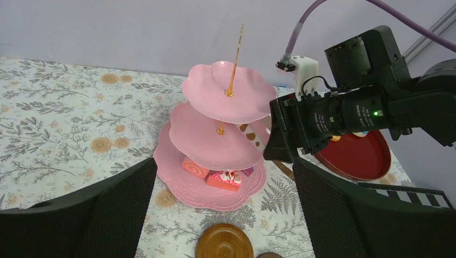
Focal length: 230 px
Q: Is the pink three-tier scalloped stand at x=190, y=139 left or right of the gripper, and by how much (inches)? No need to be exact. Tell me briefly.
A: Around 3 in to the left.
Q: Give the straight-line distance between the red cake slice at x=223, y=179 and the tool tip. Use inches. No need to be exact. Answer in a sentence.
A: I'd put it at 13 in.
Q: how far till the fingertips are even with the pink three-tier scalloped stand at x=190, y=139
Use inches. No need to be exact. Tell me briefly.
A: Approx. 7 in.
